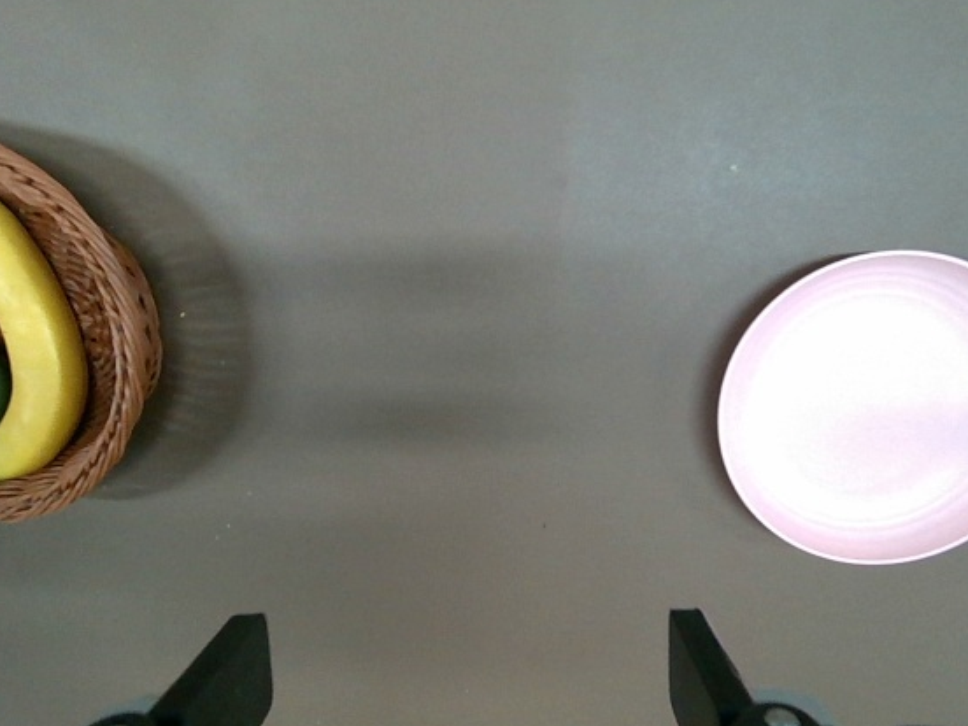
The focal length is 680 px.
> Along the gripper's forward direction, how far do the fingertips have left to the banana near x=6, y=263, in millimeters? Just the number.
266
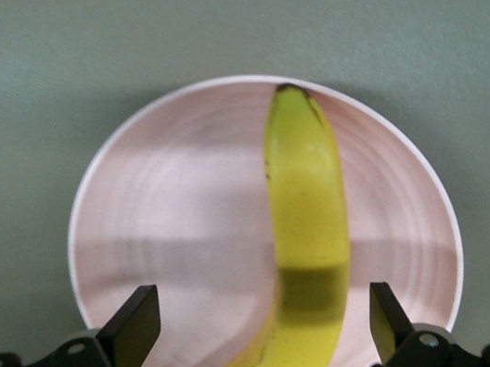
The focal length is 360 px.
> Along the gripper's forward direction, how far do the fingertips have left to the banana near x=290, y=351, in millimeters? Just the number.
6
